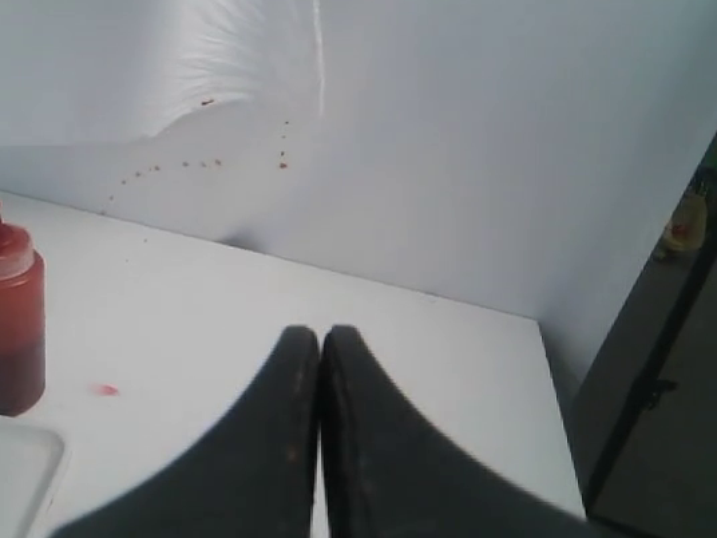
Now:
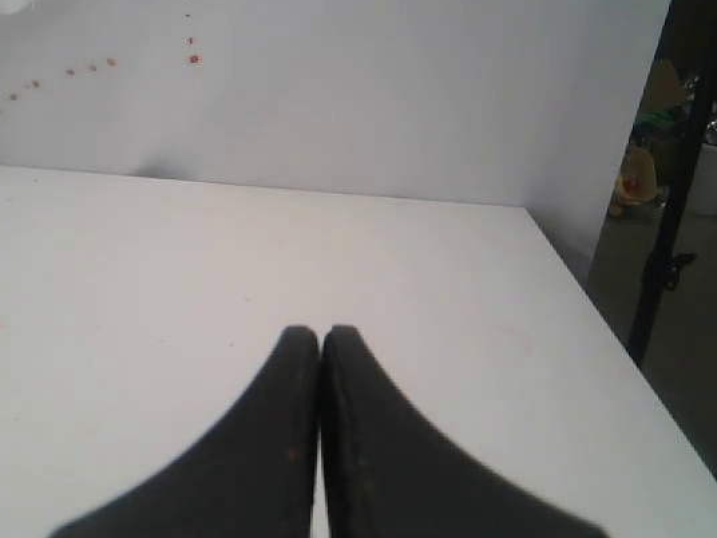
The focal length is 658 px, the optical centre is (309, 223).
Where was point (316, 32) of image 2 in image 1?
[384, 166]
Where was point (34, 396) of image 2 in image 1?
[145, 460]
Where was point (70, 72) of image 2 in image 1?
[184, 164]
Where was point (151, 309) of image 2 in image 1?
[227, 390]
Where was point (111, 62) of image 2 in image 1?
[218, 162]
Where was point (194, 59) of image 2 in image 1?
[282, 166]
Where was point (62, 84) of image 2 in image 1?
[176, 171]
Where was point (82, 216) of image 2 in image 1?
[179, 285]
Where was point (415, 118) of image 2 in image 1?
[455, 240]
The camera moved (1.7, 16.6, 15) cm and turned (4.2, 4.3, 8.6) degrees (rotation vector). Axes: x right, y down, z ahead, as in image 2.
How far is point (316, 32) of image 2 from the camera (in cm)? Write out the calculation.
Same point in image 1: (384, 166)
Lens distortion: small
Corrected for the turn = (384, 166) rotated by (-4.2, -4.3, -8.6) degrees = (329, 208)
Parallax in y = 208 - 32 = 176 px
Pixels from centre = 208 - 223 = -15 px
Depth = (focal length × move down - pixels from centre × move ahead) / parallax = (658 × 16.6 - (-15) × 15) / 176 = (10922.8 - (-225)) / 176 = 11147.8 / 176 = 63.3 cm
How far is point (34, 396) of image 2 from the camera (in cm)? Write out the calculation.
Same point in image 1: (145, 460)
Lens distortion: small
Corrected for the turn = (145, 460) rotated by (-4.2, -4.3, -8.6) degrees = (129, 549)
Parallax in y = 549 - 396 = 153 px
Pixels from centre = 549 - 223 = 326 px
Depth = (focal length × move down - pixels from centre × move ahead) / parallax = (658 × 16.6 - 326 × 15) / 153 = (10922.8 - 4890) / 153 = 6032.8 / 153 = 39.4 cm
